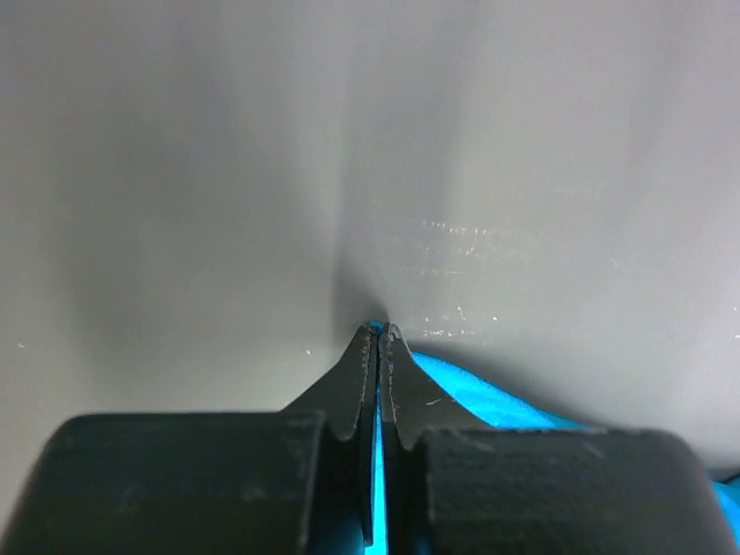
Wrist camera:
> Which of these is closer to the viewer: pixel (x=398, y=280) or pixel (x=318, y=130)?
pixel (x=318, y=130)
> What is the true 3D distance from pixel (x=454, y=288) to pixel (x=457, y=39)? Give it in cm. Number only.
7.2
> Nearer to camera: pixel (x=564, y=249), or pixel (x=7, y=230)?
pixel (x=7, y=230)
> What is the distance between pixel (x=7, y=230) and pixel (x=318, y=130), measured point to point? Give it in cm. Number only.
8.5
